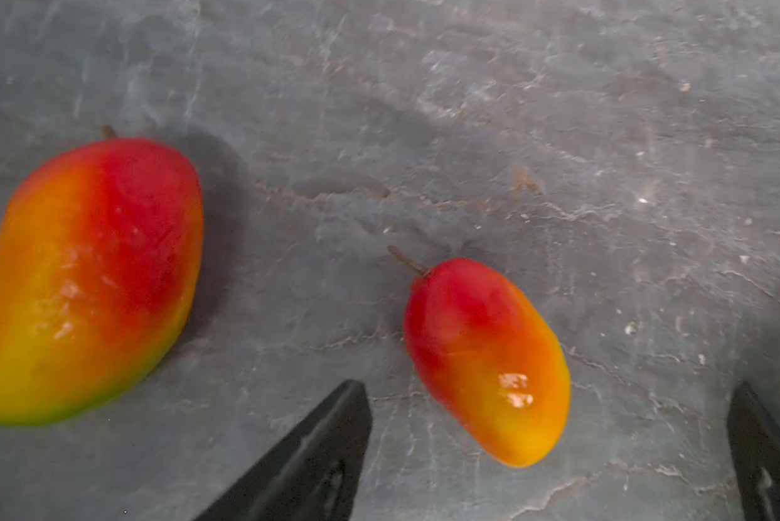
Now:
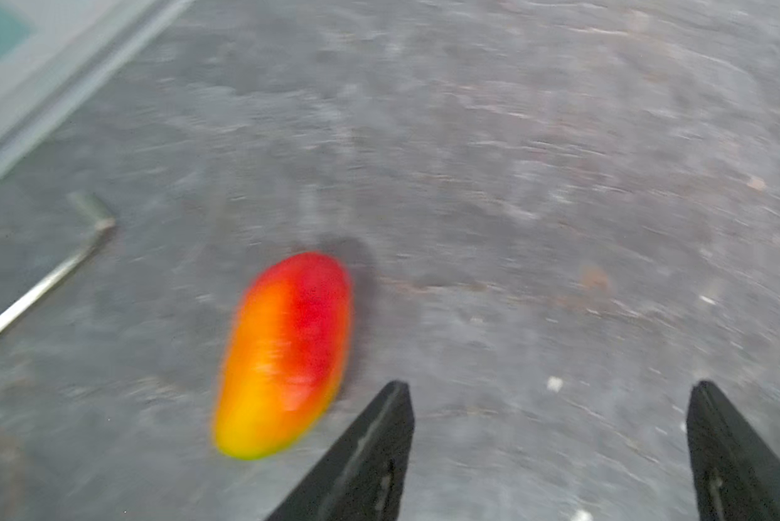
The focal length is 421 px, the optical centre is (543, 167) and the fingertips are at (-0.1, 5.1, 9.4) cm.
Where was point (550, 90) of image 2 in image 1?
out of view
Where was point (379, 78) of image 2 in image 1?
out of view
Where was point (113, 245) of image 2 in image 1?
out of view
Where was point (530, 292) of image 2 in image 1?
[449, 197]
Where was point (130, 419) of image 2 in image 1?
out of view
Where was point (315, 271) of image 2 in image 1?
[138, 159]
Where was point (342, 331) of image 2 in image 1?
[188, 240]
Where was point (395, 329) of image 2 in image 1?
[274, 246]
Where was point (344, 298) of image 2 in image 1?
[189, 198]
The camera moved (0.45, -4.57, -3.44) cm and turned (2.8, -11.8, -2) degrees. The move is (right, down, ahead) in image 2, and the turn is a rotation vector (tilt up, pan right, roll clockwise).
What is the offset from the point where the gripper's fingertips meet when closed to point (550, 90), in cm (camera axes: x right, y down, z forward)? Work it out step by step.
Match in image 1: out of view, so can't triangulate
Depth by eye ≈ 30.4 cm
Right of the camera ≈ 0.5 cm
Down from the camera ≈ -5.2 cm
From the fingertips = (right, down, depth) - fingertips = (0.5, -5.2, 30.4) - (-0.1, 5.1, 9.4) = (0.6, -10.3, 21.0) cm
Would closing now pinch that exact spot? no
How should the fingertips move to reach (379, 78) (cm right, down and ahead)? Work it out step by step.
Match in image 1: out of view, so can't triangulate
Depth by eye ≈ 28.1 cm
Right of the camera ≈ -10.9 cm
Down from the camera ≈ -5.6 cm
From the fingertips = (right, down, depth) - fingertips = (-10.9, -5.6, 28.1) - (-0.1, 5.1, 9.4) = (-10.8, -10.7, 18.7) cm
Would closing now pinch that exact spot? no
